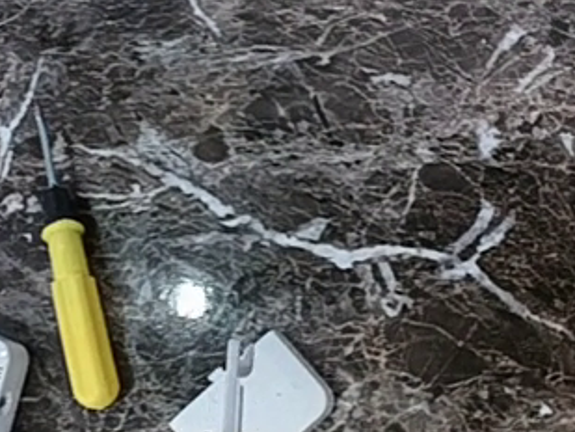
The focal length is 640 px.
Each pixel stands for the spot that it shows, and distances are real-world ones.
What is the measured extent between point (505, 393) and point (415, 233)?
2.62 inches

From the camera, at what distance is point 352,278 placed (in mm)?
235

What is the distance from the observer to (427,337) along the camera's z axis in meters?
0.22

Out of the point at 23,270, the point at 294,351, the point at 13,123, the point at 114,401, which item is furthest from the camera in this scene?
the point at 13,123

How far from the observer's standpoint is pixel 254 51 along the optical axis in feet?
0.90

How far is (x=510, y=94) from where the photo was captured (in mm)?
233

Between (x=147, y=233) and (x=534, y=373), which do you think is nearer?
(x=534, y=373)

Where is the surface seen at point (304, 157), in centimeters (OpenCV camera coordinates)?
(0.7, -2.3, 25.4)

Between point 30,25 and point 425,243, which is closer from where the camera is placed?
point 425,243

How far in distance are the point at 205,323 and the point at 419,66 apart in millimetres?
133

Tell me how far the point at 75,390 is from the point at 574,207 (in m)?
0.20

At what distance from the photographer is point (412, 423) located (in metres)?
0.21

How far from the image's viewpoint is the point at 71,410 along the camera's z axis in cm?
25.6

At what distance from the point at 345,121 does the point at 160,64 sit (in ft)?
0.32

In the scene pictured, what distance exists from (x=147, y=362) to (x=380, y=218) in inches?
4.30

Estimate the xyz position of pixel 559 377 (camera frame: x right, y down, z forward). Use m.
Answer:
(0.093, 0.056, 0.202)

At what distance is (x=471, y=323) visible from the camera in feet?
0.71

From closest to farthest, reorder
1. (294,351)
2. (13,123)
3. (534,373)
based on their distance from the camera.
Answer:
1. (534,373)
2. (294,351)
3. (13,123)

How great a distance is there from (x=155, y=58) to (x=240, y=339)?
140 millimetres

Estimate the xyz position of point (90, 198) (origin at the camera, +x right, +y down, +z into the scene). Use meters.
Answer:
(-0.090, -0.008, 0.283)

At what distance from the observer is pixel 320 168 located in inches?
9.87

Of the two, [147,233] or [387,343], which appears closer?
[387,343]

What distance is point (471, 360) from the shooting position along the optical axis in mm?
213
